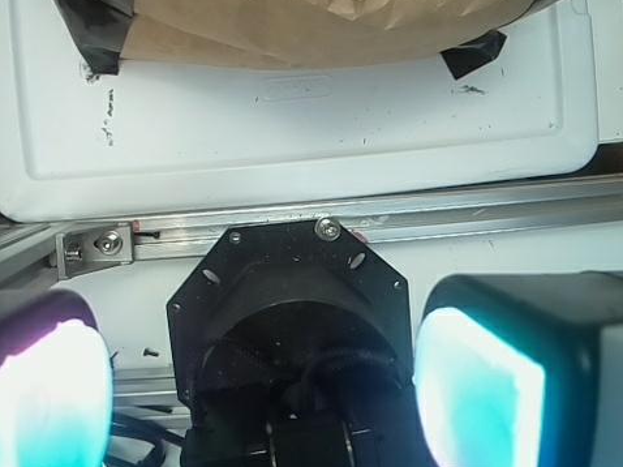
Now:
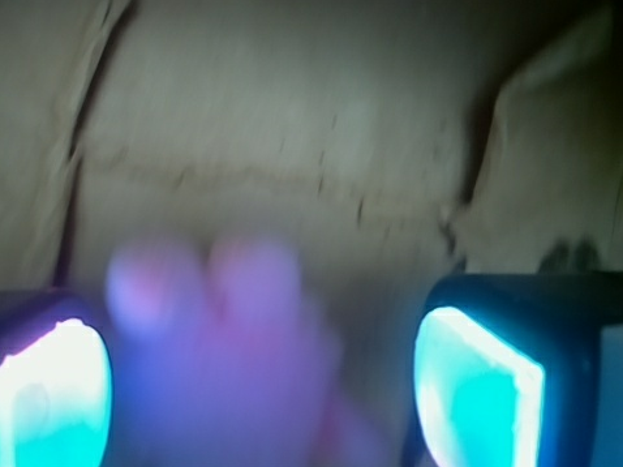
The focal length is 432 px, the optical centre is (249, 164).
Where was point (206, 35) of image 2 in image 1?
out of view
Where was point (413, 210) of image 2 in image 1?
out of view
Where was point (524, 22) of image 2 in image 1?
out of view
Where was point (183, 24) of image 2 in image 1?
out of view
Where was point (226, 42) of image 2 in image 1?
out of view
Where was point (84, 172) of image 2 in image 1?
out of view
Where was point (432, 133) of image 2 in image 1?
out of view
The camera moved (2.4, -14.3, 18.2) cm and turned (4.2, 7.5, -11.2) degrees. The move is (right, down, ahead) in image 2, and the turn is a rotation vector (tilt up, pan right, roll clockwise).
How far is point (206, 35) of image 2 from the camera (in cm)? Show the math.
Match in image 1: out of view, so can't triangulate
Estimated depth ≈ 11.0 cm
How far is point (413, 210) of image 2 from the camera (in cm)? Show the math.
Match in image 1: out of view, so can't triangulate
Estimated depth ≈ 11.3 cm
